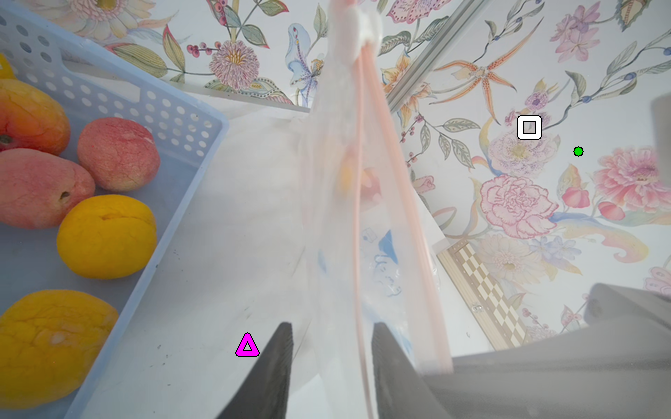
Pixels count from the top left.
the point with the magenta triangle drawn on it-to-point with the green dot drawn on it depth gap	9.2 inches
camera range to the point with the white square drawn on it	20.7 inches
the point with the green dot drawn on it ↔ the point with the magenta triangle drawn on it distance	26.6 inches
